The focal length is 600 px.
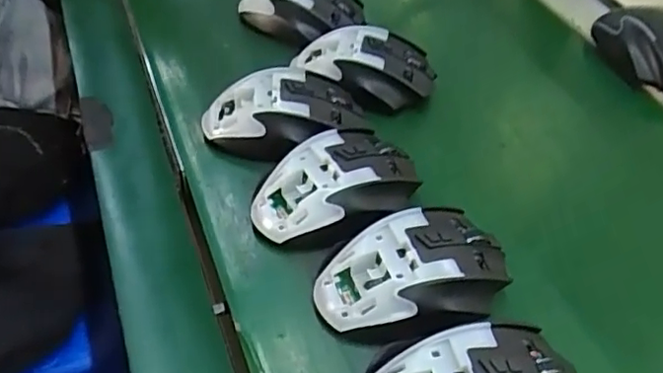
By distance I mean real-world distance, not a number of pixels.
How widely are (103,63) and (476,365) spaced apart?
1.239 ft

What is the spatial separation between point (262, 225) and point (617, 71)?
14.75 inches

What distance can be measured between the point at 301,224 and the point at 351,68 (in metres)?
0.16

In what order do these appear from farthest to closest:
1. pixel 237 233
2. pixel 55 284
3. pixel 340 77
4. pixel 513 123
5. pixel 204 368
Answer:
pixel 513 123 > pixel 55 284 > pixel 340 77 > pixel 237 233 > pixel 204 368

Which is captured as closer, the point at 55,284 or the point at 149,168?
the point at 149,168

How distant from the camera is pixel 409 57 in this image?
1.617 ft

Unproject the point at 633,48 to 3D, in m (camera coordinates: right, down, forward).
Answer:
(0.267, -0.122, 0.535)

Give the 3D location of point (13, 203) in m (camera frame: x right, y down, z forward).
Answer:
(-0.342, 0.019, 0.650)

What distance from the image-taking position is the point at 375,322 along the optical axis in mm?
334

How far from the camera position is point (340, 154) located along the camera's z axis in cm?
39.3

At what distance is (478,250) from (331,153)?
0.365ft

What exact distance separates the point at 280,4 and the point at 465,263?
312mm

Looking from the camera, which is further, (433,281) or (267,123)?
(267,123)

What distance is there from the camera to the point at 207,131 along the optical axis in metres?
0.44

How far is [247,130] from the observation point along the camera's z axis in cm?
43.2

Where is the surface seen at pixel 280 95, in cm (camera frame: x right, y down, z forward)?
(-3.6, -6.5, 43.1)

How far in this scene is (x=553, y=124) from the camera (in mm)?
841

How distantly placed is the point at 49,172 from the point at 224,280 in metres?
0.36

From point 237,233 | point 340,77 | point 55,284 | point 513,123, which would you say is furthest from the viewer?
point 513,123

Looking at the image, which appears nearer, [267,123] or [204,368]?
[204,368]

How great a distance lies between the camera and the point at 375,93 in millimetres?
484

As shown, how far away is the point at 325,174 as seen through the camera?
0.39 meters

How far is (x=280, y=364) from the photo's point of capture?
0.33 metres
